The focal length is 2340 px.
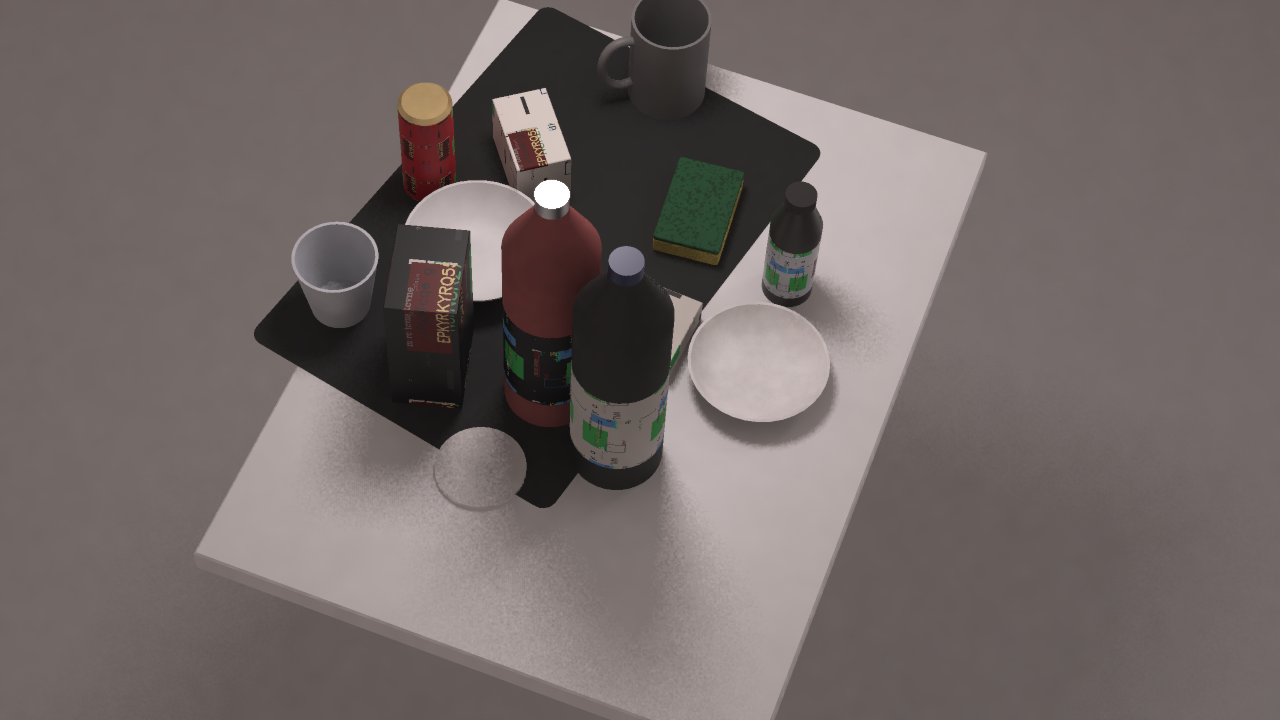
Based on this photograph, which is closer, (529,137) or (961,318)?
(529,137)

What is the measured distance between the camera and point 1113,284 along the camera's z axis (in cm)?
320.2

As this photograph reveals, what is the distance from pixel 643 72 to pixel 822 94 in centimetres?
103.2

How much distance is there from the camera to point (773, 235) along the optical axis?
2.219 meters

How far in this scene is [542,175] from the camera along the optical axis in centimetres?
231.5

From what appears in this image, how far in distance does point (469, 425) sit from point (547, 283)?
0.248 m

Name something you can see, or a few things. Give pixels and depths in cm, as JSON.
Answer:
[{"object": "can", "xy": [426, 139], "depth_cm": 225.6}, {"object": "cup", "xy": [336, 272], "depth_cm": 228.2}]

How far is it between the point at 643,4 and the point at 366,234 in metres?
0.382

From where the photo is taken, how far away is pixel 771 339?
7.451 ft

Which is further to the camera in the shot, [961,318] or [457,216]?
[961,318]

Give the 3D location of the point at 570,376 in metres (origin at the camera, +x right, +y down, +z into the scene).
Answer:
(-0.064, 0.015, 2.145)

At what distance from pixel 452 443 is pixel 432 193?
27.1 cm

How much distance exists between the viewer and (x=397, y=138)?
3.290 meters

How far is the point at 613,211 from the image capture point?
2.352 m

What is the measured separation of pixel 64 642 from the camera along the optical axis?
2.856 meters

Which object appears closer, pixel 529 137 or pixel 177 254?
pixel 529 137

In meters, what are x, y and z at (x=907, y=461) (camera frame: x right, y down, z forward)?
(0.348, 0.132, 3.039)

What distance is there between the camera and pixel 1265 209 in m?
3.281
